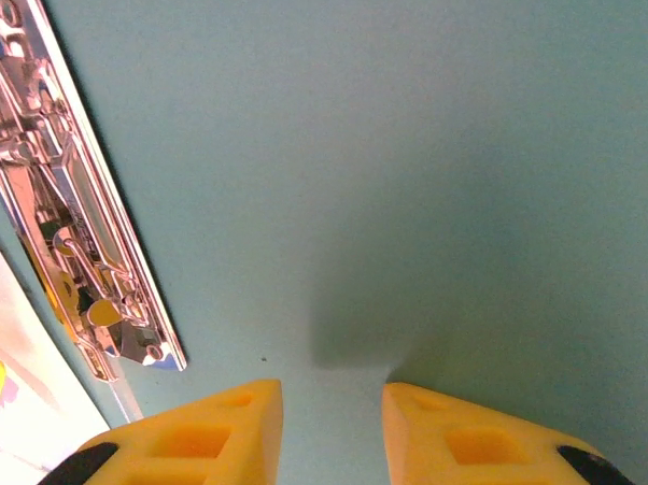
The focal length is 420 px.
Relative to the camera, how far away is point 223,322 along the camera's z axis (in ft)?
0.340

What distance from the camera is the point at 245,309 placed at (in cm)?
9.7

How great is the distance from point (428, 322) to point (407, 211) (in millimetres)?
21

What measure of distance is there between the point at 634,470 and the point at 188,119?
3.92 inches

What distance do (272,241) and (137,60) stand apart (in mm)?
43

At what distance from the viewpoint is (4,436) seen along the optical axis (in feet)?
0.838

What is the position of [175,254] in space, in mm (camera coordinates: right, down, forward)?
(-35, 3, 101)

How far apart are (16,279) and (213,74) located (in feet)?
0.408

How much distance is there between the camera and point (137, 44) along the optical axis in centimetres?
8.0

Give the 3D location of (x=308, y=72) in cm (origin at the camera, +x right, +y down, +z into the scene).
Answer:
(-0.2, -2.6, 6.6)

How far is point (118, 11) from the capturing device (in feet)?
0.256

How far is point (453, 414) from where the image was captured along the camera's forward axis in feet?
0.239

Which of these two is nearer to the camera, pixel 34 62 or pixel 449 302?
pixel 449 302

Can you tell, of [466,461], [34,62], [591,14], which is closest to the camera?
[591,14]

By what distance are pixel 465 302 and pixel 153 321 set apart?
8.5 cm

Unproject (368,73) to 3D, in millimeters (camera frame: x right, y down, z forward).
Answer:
(6, -24, 61)

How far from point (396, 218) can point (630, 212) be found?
3.1 cm

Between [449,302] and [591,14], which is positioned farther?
[449,302]

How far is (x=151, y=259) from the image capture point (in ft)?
0.351

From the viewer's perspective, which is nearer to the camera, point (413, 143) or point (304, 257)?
point (413, 143)

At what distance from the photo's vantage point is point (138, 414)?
15.2cm

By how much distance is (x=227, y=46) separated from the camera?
0.071m

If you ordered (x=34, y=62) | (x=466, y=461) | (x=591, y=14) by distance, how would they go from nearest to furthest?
(x=591, y=14) < (x=466, y=461) < (x=34, y=62)
